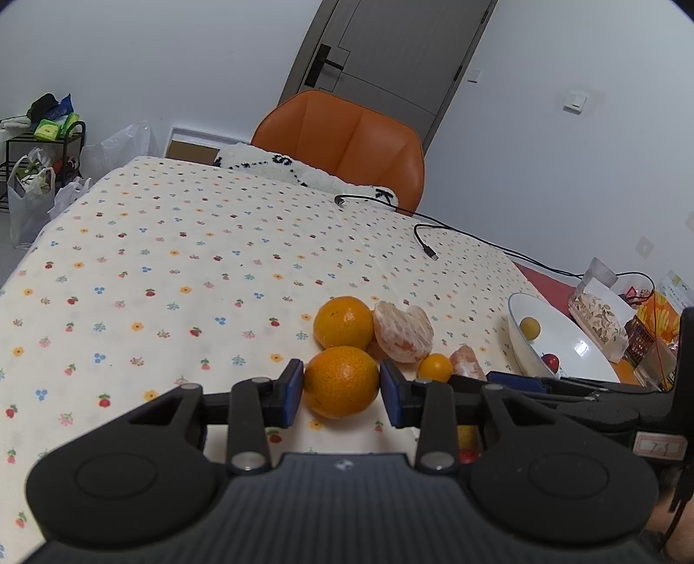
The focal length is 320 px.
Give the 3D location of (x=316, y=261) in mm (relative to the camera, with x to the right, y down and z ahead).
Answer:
(-26, -27, 307)

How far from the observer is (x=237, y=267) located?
24.9cm

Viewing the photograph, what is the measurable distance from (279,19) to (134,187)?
142.6 centimetres

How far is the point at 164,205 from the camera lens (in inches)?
11.15

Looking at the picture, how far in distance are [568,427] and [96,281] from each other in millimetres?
253

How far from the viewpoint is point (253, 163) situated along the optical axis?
0.706 metres

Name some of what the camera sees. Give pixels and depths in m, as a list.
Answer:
- whole orange [341,382]: 0.143 m

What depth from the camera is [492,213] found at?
125.2 cm

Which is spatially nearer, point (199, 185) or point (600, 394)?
point (600, 394)

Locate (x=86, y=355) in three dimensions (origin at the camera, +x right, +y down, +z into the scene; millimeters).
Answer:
(-139, 35, 130)

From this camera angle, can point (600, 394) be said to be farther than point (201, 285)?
No

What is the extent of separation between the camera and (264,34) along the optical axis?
1.141m

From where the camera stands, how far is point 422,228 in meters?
0.537

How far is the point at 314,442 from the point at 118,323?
13.2cm

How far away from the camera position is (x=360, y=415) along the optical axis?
0.180 metres

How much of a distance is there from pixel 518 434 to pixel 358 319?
5.53 inches

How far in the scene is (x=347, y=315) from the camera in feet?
0.652

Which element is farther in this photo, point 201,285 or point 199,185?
point 199,185
